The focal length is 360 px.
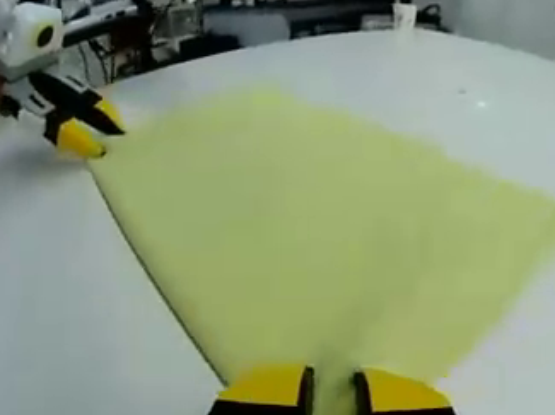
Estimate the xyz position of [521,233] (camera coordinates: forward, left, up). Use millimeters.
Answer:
(180, -144, -16)

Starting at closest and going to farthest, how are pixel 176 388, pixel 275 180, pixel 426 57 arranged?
pixel 176 388 < pixel 275 180 < pixel 426 57

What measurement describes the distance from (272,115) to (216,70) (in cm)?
26.3

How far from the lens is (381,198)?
0.221 metres

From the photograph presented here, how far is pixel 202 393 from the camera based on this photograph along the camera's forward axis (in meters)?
0.126

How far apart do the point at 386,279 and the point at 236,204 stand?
0.108 m

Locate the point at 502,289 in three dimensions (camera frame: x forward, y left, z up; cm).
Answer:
(14.9, -10.9, -4.1)

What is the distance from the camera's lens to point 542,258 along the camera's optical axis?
0.161 m

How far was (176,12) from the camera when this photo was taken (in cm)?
486.9

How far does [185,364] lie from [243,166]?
16.5 centimetres

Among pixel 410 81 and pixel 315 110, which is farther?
pixel 410 81

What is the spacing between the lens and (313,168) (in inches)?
10.23

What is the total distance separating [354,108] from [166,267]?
26.5 centimetres

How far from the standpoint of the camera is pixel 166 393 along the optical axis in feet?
0.412

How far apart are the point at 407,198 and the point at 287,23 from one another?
83.33 inches

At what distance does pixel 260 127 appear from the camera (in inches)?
13.11

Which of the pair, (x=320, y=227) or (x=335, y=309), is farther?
(x=320, y=227)

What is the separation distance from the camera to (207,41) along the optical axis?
2.496m

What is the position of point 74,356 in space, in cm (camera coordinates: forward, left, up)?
(14.0, 9.7, -6.8)

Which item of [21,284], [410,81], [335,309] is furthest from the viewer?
[410,81]

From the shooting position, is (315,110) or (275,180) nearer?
(275,180)

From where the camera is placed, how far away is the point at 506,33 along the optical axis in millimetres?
1935

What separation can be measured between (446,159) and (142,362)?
25.0 cm
